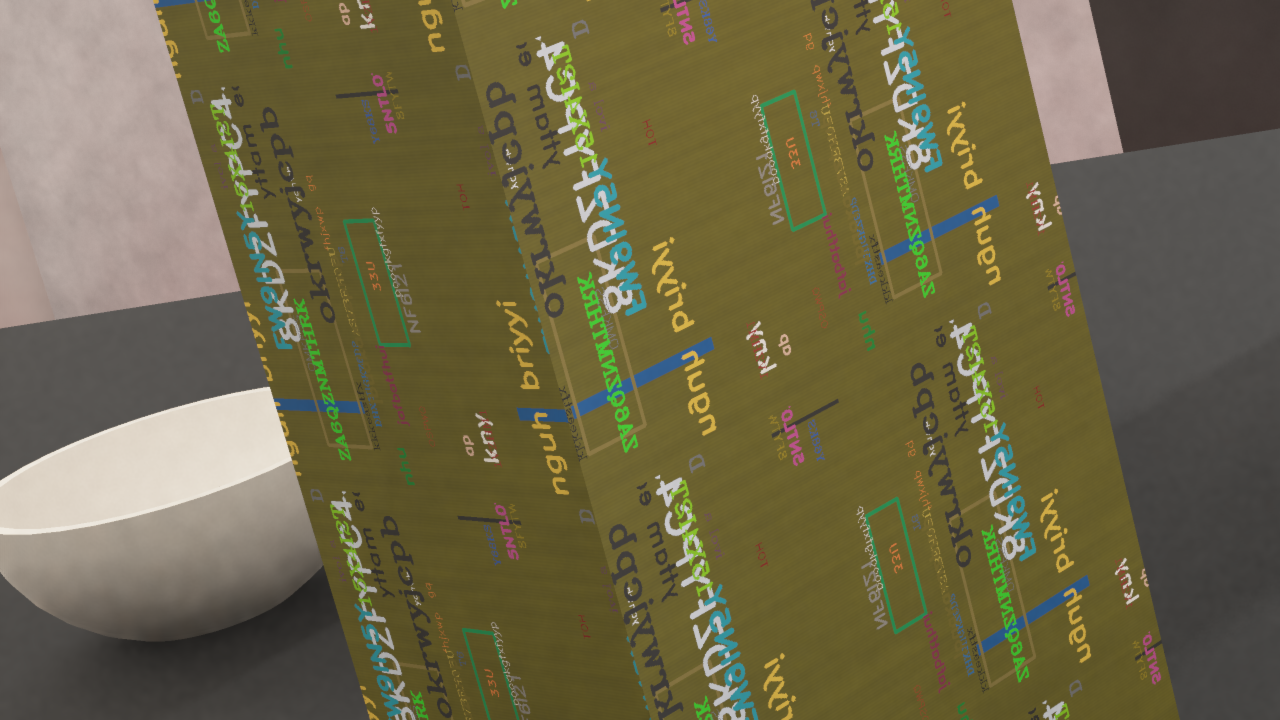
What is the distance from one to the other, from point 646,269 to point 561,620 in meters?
0.047

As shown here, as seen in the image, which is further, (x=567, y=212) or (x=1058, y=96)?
(x=1058, y=96)

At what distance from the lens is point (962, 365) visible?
1.416ft

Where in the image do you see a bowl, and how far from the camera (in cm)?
(167, 547), 64.4 cm

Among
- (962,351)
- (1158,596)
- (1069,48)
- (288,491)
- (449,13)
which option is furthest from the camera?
(1069,48)

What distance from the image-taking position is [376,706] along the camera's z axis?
1.445 ft

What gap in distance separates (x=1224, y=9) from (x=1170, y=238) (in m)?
0.921

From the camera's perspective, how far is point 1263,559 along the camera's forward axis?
1.810 feet

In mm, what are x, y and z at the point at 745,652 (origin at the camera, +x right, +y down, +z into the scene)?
(14, 38, 405)

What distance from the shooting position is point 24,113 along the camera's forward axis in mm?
4054

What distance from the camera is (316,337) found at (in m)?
0.418

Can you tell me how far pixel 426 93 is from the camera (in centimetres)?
38.1

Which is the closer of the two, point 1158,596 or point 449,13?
point 449,13

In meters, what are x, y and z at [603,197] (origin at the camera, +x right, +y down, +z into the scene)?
(-0.005, -0.020, 0.388)

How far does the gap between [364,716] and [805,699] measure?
0.655 feet

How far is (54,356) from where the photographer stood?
101.4 centimetres

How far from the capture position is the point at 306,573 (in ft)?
2.210

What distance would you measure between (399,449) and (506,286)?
40 millimetres
